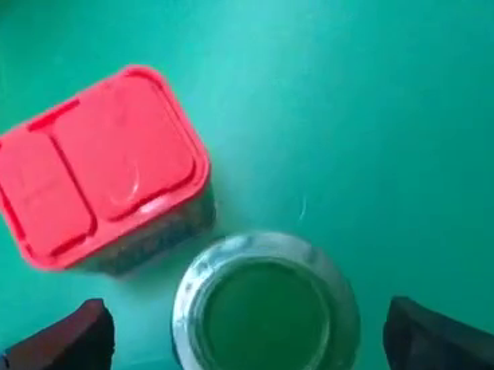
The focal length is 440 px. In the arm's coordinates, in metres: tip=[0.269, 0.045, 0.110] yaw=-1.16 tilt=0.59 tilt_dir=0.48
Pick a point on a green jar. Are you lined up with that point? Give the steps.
Green jar: pixel (265, 322)
Spot straight below the gripper: (248, 320)
Error right in the picture: about 0.003 m
Error up in the picture: about 0.000 m
Picture right, in the arm's axes = (cos(yaw), sin(yaw)) = (cos(-1.16), sin(-1.16)) = (0.399, -0.917)
Picture up, in the arm's axes = (-sin(yaw), cos(yaw)) = (0.917, 0.399)
Move = error right * picture right + error up * picture up = 0.003 * (0.399, -0.917) + 0.000 * (0.917, 0.399) = (0.001, -0.003) m
New position = tip + move = (0.269, 0.045) + (0.001, -0.003) = (0.270, 0.042) m
Length of the move = sqrt(0.001^2 + (-0.003)^2) = 0.003 m
Lined up (within 0.02 m)? 0.003 < 0.02, so yes
